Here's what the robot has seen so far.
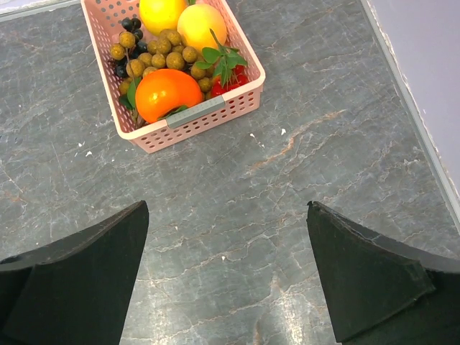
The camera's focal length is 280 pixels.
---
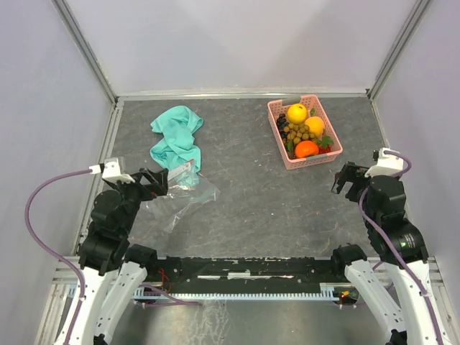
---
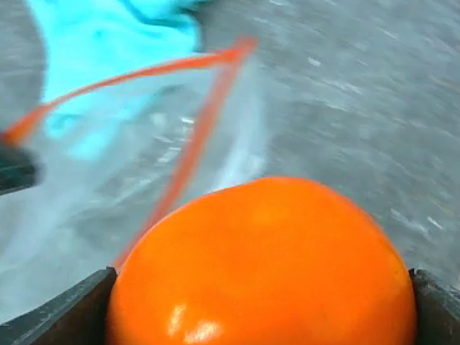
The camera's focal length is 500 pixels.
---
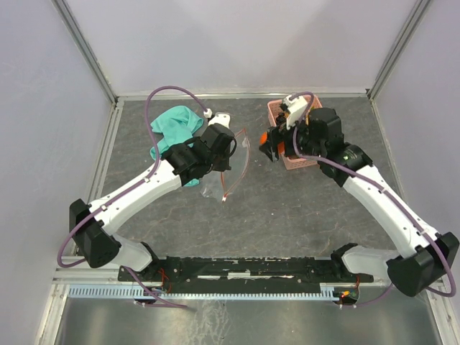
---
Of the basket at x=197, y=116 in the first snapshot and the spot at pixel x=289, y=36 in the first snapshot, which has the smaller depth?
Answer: basket at x=197, y=116 in the first snapshot
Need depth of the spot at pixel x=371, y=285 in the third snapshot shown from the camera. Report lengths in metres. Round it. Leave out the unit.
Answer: 0.11
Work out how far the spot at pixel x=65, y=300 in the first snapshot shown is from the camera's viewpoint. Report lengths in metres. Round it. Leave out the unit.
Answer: 0.07
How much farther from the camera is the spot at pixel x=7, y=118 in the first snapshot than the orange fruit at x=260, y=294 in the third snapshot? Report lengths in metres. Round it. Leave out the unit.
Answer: 0.40
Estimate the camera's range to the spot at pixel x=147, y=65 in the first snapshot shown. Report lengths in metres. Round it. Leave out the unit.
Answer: 0.42
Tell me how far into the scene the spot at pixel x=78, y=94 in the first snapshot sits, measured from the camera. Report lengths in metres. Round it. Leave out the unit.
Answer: 0.50
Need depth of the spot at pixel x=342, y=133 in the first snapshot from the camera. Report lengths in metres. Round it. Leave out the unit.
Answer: 0.42
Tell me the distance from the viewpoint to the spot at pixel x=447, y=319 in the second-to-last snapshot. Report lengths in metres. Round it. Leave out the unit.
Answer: 0.11
